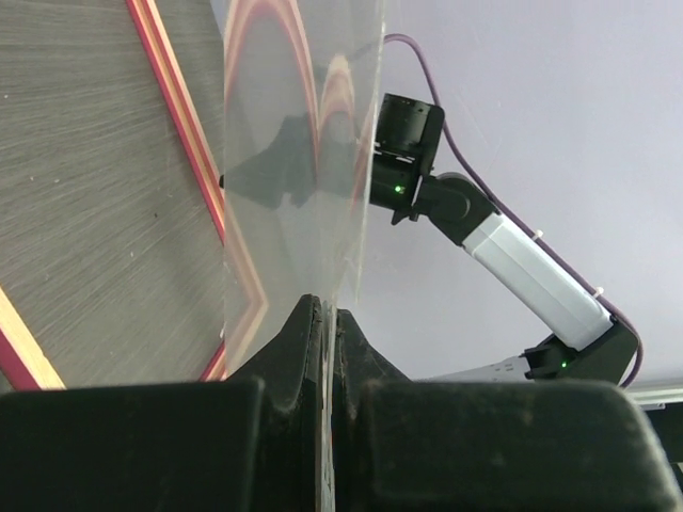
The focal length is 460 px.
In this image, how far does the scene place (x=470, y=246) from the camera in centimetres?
49.4

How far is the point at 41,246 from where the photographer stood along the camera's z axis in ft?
1.067

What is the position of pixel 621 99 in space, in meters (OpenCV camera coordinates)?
(0.423, -0.236, 0.692)

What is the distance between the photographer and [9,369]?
0.921 feet

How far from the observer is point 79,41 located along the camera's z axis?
0.396 meters

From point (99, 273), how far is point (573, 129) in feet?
2.268

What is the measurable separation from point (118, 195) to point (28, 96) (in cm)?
10.4

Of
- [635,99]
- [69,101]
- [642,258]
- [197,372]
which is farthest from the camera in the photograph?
[642,258]

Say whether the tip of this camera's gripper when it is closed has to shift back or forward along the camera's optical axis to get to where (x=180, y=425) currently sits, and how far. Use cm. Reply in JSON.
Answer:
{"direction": "back", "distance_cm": 11.7}

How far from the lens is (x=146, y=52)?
49.2 centimetres

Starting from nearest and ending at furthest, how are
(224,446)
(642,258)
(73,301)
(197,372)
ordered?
(224,446), (73,301), (197,372), (642,258)

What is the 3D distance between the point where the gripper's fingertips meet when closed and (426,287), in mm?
737

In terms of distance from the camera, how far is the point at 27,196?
32.1 cm

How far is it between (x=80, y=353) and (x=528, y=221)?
692 mm

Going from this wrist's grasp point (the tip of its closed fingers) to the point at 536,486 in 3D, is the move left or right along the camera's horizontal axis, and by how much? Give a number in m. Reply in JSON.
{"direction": "right", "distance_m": 0.017}

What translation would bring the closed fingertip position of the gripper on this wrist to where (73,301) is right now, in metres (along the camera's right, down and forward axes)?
(-0.198, 0.015, 0.195)

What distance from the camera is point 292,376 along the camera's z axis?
86 millimetres

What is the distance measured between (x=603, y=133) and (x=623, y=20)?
158 mm

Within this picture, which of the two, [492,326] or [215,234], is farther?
[492,326]

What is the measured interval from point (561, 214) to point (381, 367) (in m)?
0.777

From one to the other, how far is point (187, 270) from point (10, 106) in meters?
0.224

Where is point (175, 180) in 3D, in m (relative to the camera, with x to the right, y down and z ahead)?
(-0.183, -0.083, 0.506)

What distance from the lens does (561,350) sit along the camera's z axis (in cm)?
52.5

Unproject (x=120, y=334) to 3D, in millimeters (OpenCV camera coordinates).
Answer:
(-186, 66, 384)

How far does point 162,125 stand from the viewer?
1.642 feet

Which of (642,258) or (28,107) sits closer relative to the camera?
(28,107)
